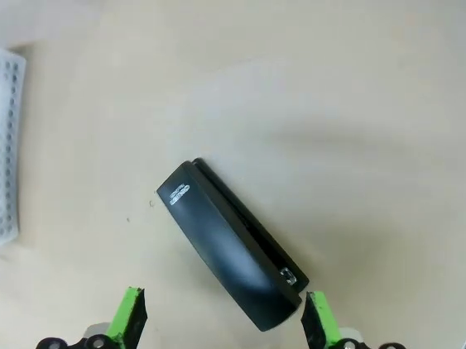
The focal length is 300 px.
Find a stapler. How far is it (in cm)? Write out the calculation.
Position in the image: (232, 247)
Endpoints: (172, 174), (292, 314)
Size in pixels = √((292 − 172)² + (314 − 174)²) = 184 px
Physical size ≈ 10.9 cm
Distance from the camera = focal length × physical size ÷ size in pixels = 300 × 10.9 ÷ 184 = 17.8 cm
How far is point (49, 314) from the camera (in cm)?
29.3
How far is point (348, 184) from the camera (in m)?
0.18
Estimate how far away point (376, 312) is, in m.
0.19
